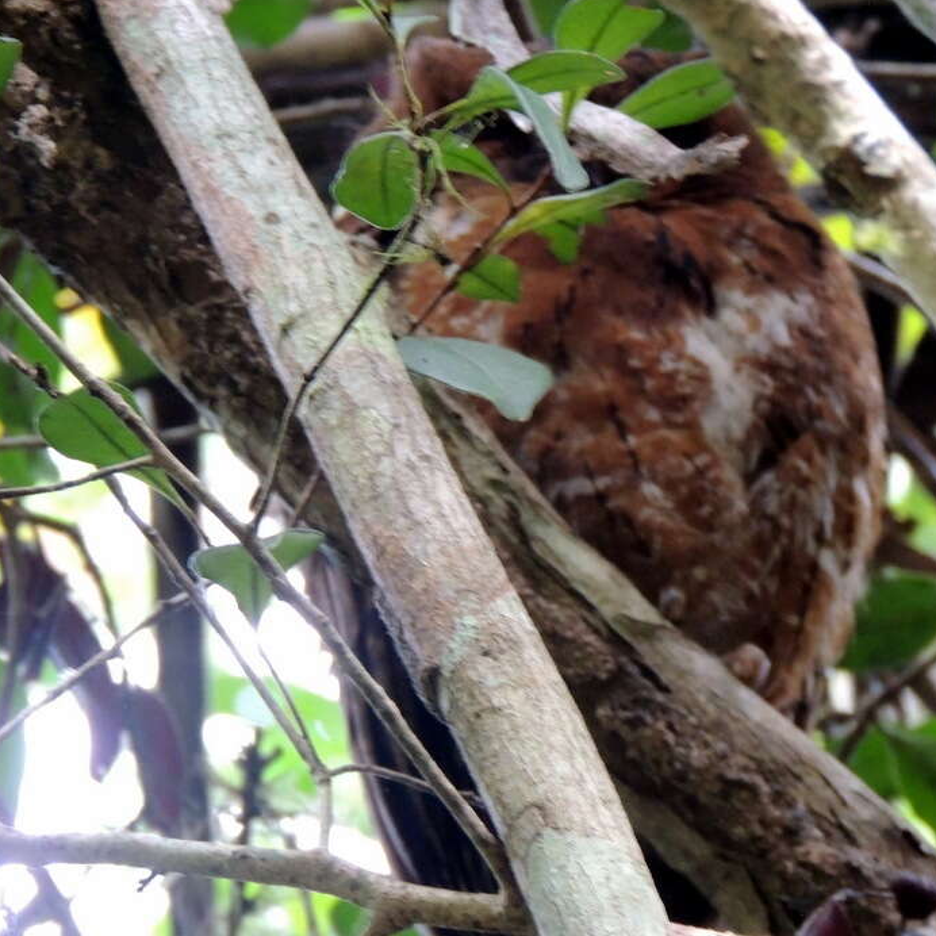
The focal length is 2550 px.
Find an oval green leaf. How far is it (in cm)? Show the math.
Pixel: (482, 371)
Endpoints: (401, 344), (544, 392)
Size in pixels = √((544 - 401)² + (392 - 344)²) = 151 px
Real size ≈ 2.8 cm
Depth = focal length · real size / size in pixels = 2550 · 2.8 / 151 = 47.3 cm
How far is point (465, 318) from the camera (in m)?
0.596
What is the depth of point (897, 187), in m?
0.385
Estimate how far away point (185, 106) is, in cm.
45.0
